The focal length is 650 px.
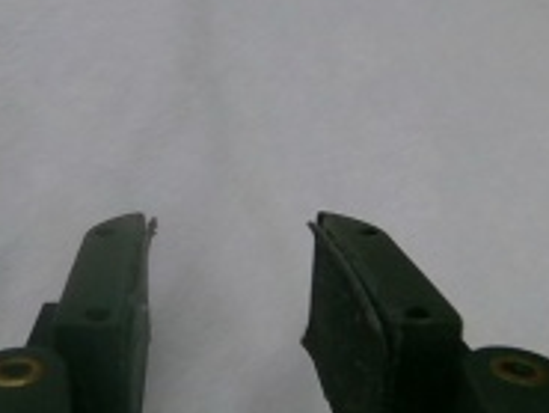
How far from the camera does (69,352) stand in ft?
0.23

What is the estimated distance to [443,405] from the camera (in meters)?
0.08

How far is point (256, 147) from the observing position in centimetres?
18.5

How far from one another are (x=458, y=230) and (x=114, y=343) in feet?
0.46

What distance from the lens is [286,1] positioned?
0.22m

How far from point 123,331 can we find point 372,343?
3.0 cm

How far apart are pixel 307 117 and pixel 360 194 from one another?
29 millimetres

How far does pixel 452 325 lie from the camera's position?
0.07 meters

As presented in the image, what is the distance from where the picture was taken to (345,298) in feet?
0.29

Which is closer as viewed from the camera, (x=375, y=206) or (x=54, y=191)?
(x=54, y=191)

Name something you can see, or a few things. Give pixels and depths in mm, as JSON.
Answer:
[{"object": "towel", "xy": [283, 49], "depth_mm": 210}]

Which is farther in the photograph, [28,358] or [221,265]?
[221,265]

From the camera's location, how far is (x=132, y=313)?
79 mm

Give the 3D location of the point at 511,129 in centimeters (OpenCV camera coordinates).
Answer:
(7.6, -2.5, 22.6)

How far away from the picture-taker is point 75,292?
0.258 ft

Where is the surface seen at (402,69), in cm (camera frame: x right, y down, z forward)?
(4.1, -4.5, 22.4)

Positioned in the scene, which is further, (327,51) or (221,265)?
(327,51)

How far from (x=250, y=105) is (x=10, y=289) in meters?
0.09
